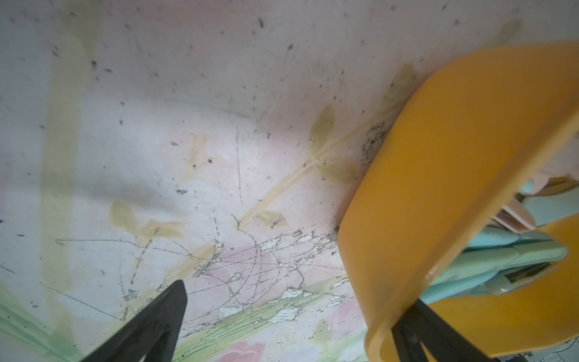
> Is it an upward or downward move in the gripper's image to point at the shallow yellow plastic storage box located at (475, 161)? Answer in JSON.
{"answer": "up"}
> quick check: the shallow yellow plastic storage box located at (475, 161) left or right of the tool tip
Answer in JSON.
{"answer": "right"}
